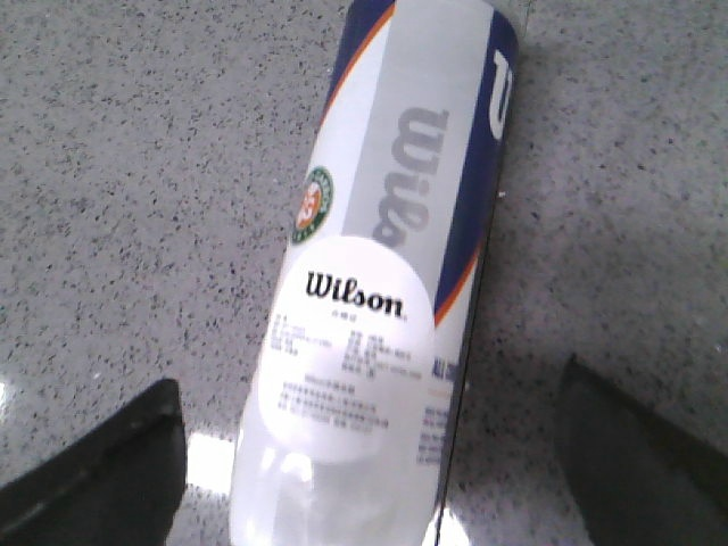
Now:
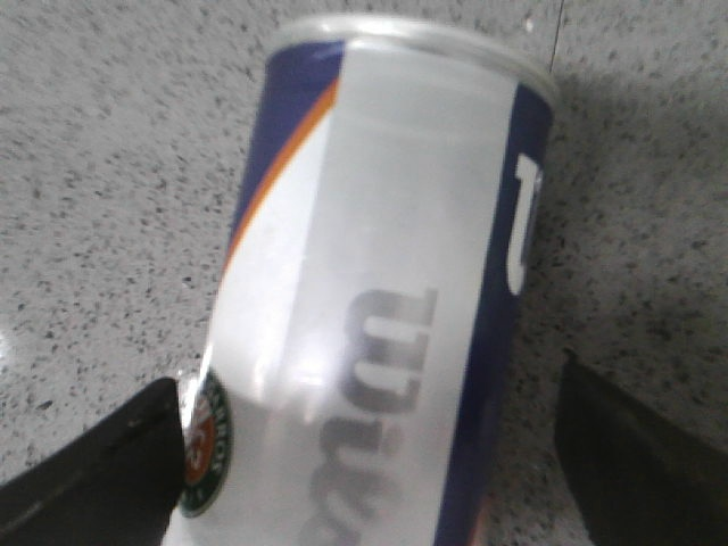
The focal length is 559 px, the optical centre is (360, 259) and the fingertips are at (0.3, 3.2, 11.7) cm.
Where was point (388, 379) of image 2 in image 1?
[421, 154]
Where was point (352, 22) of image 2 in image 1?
out of view
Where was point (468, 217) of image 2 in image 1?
[466, 76]
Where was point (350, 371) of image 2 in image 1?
[401, 149]
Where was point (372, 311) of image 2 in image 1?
[413, 117]
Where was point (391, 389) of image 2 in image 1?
[423, 160]
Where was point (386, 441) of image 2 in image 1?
[420, 187]
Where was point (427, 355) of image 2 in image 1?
[443, 145]
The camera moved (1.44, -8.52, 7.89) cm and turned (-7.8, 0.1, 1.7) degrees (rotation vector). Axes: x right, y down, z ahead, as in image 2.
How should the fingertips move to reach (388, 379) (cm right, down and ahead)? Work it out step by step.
Same point in image 1: (421, 154)
Lens distortion: small
With the camera's turn undone = (421, 154) rotated by (7.8, -0.1, -1.7) degrees = (418, 71)
Disparity in y = 71 - 379 = -308 px
Pixels from centre = 71 - 259 = -188 px
Depth = (focal length * move down - pixels from centre * move ahead) / disparity = (559 * (-8.52) - (-188) * 7.89) / (-308) = (-4762.68 - (-1483.32)) / (-308) = -3279.36 / (-308) = 10.6 cm
Right of the camera = (x - centre x) * depth / focal length = (388 - 360) * 10.6 / 559 = 0.5 cm
Down from the camera = (y - centre y) * depth / focal length = (379 - 259) * 10.6 / 559 = 2.3 cm
Offset = (right, down, depth) - fingertips = (0.5, 2.3, 10.6) - (0.3, 3.2, 11.7) = (0.2, -0.9, -1.1) cm
Between the fingers? maybe
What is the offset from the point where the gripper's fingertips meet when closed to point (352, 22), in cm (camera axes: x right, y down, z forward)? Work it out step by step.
Same point in image 1: out of view, so can't triangulate
Estimated depth ≈ 10.8 cm
Right of the camera = (x - centre x) * depth / focal length = (352 - 360) * 10.8 / 559 = -0.2 cm
Down from the camera = (y - centre y) * depth / focal length = (22 - 259) * 10.8 / 559 = -4.6 cm
Offset = (right, down, depth) - fingertips = (-0.2, -4.6, 10.8) - (0.3, 3.2, 11.7) = (-0.5, -7.8, -0.9) cm
Between the fingers? no
